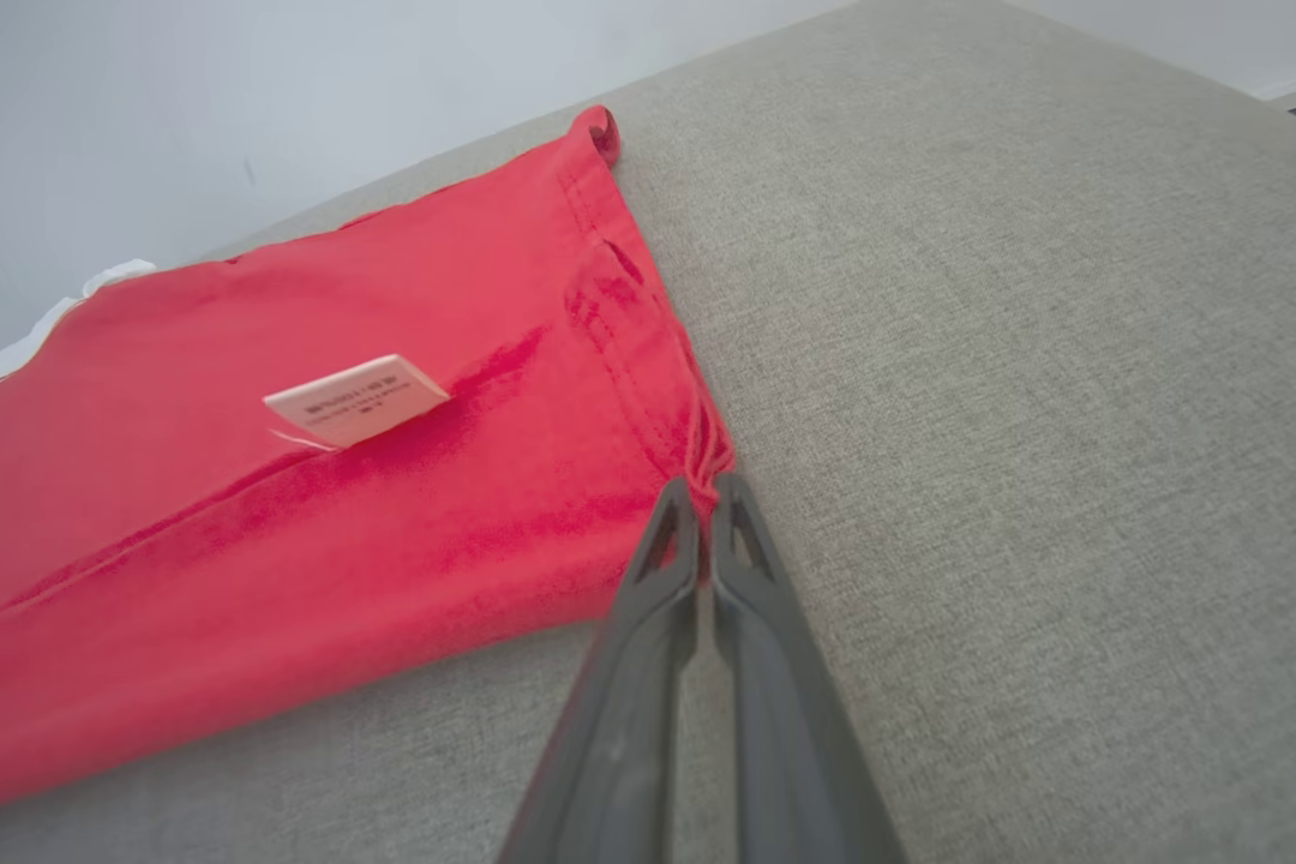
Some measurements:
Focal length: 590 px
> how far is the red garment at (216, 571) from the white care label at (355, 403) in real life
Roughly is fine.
approximately 5 cm
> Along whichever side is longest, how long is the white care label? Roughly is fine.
approximately 3 cm
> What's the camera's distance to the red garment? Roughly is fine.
approximately 13 cm
